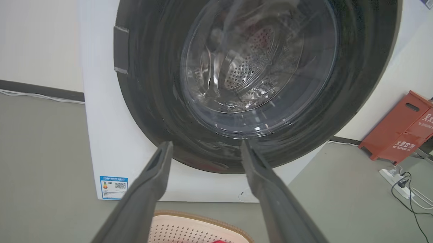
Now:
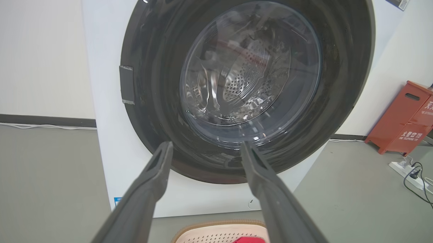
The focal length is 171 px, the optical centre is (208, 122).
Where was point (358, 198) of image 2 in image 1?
[346, 201]
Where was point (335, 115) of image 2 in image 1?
[342, 114]
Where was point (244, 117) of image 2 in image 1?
[247, 106]
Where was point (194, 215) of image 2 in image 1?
[182, 201]
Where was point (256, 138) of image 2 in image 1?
[257, 128]
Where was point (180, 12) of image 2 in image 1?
out of view
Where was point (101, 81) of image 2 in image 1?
[93, 45]
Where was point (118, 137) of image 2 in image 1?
[107, 112]
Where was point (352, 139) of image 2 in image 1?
[347, 142]
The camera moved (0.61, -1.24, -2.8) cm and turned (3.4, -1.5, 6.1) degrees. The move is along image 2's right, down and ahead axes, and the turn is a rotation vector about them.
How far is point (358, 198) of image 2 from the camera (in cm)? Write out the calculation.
In image 1: (346, 201)
Lens distortion: too large to triangulate
Estimated depth ≈ 75.5 cm
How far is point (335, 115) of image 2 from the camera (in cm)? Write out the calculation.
In image 1: (342, 114)
Lens distortion: small
With the camera's turn undone = (342, 114) rotated by (-3.4, 1.5, -6.1) degrees = (348, 109)
Shift in x = 348 − 335 = 13 px
Pixels from centre = 348 − 208 = 140 px
Depth = (focal length × move right − pixels from centre × move ahead) / shift = (171 × 0.61 − 140 × (-2.8)) / 13 = (104.31 − (-392)) / 13 = 496.31 / 13 = 38.2 cm
